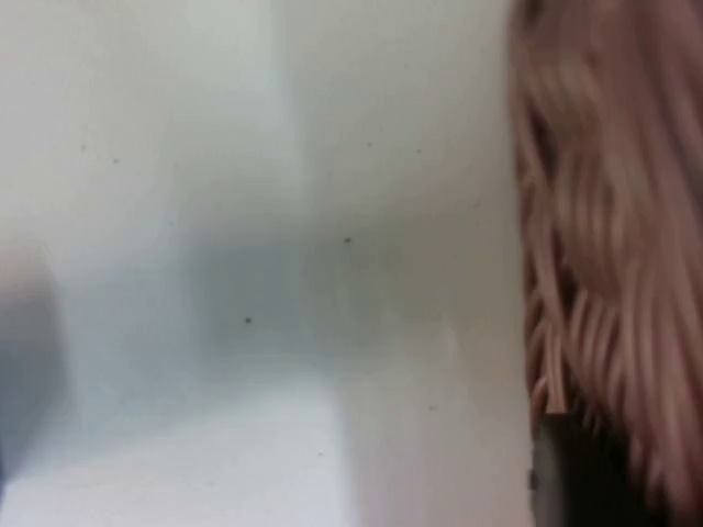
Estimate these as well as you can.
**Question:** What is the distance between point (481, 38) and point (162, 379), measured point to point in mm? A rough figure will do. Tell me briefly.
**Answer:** That's roughly 88 millimetres.

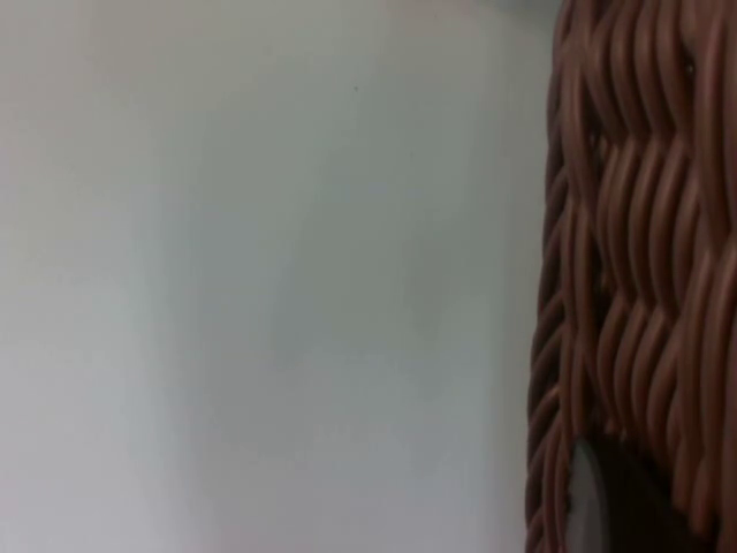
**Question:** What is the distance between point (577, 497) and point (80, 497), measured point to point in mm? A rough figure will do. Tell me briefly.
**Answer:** That's roughly 156 millimetres.

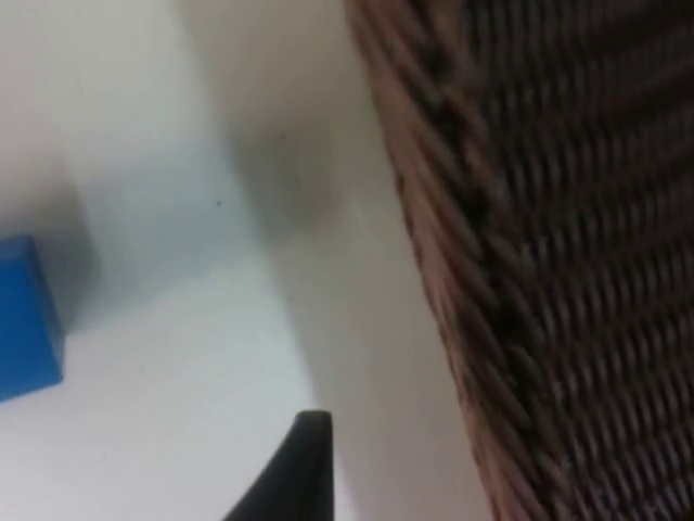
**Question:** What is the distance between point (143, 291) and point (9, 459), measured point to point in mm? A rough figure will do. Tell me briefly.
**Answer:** That's roughly 52 millimetres.

